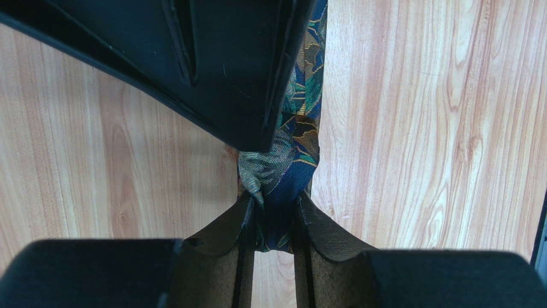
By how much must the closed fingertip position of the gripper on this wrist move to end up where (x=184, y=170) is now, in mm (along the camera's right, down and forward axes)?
(-52, -11, 7)

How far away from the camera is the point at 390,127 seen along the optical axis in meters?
0.163

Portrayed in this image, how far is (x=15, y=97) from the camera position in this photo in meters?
0.140

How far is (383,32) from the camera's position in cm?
15.1

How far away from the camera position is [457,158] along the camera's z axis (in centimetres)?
17.1

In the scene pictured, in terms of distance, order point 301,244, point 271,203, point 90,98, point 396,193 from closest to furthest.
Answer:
point 301,244, point 271,203, point 90,98, point 396,193

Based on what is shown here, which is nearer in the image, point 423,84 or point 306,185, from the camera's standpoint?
point 306,185

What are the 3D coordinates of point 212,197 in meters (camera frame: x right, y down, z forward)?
(-0.037, 0.024, 0.161)

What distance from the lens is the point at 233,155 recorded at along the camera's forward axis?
0.157 m

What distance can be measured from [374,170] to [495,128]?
0.080 metres

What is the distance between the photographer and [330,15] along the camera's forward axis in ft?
0.482

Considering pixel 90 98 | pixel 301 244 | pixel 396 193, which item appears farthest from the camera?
pixel 396 193

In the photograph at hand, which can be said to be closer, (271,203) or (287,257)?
(271,203)

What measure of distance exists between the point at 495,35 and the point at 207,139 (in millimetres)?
175

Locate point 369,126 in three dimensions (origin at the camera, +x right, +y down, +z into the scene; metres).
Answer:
(0.054, -0.017, 0.161)

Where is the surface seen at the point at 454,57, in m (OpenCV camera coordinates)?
(0.102, -0.057, 0.158)

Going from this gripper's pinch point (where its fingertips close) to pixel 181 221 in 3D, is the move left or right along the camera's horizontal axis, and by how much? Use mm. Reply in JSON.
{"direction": "left", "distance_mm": 55}

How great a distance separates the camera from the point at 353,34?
150 mm

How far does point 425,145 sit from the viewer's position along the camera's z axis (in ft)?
0.549

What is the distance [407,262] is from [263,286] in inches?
6.35

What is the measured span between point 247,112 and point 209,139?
0.085 metres

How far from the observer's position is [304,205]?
0.111 m

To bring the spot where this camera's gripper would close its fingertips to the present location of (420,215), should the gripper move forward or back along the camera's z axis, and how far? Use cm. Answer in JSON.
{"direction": "forward", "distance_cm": 2.7}

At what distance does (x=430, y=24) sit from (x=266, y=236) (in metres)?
0.145

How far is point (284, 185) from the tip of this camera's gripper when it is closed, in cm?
3.3

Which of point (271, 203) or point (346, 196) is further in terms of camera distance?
point (346, 196)

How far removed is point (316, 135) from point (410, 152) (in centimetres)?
7.6
